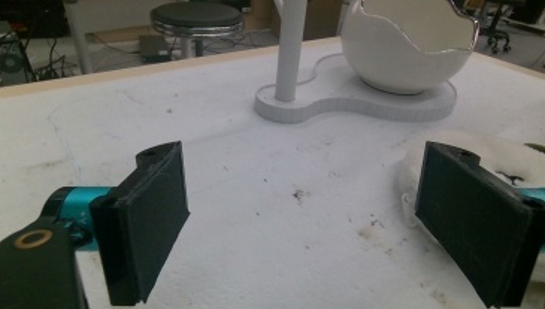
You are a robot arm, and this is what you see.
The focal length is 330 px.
- Which of these is closer to the viewer: point (423, 117) or point (515, 157)?
= point (515, 157)
- distance point (515, 52) and point (514, 282)
[centimetres] A rough figure will do. Number only.
= 346
- Give me the depth of point (45, 73). [centimetres] A rough figure will do. Number only.
= 166
- Distance from point (133, 191) to point (45, 73), in centimetres? A rough figure will do. Number only.
= 199
